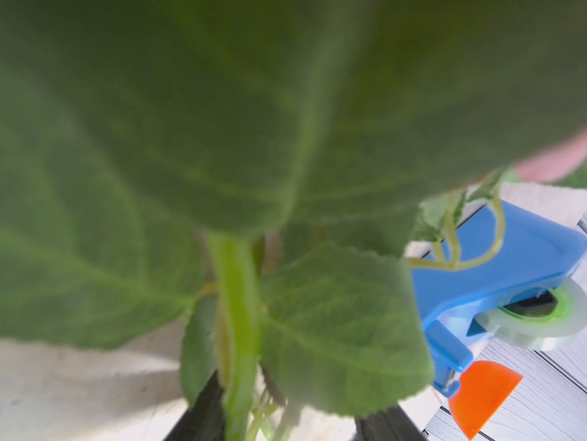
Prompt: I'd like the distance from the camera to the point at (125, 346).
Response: Around 0.062 metres

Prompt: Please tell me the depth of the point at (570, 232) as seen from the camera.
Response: Around 0.145 metres

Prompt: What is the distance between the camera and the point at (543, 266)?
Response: Around 0.133 metres

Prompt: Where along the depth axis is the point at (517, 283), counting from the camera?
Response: Around 0.130 metres

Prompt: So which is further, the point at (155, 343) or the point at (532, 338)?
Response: The point at (532, 338)

